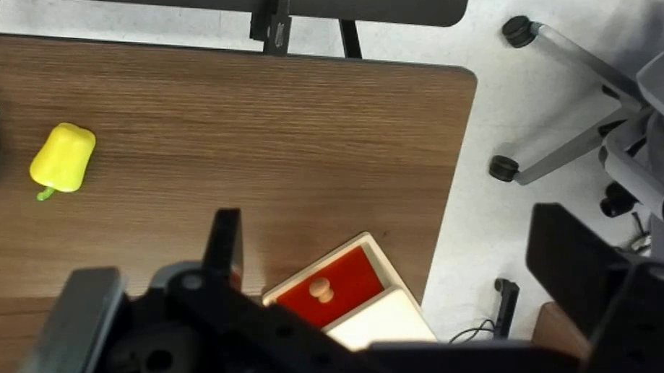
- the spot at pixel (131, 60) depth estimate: 462 mm
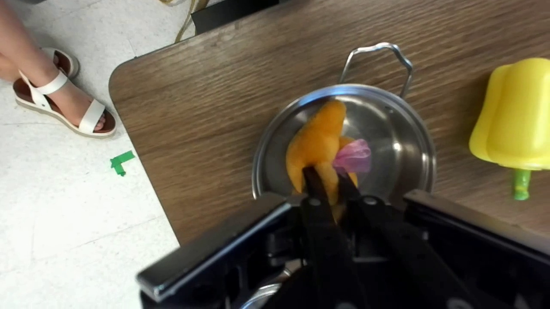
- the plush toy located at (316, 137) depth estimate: 158 mm
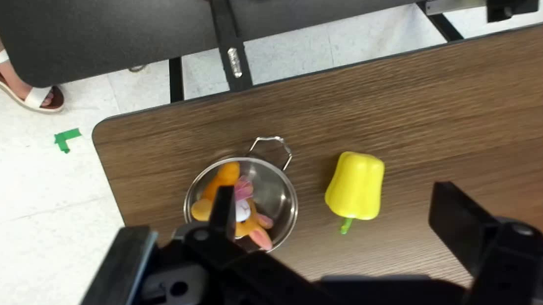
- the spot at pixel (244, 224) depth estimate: 306 mm
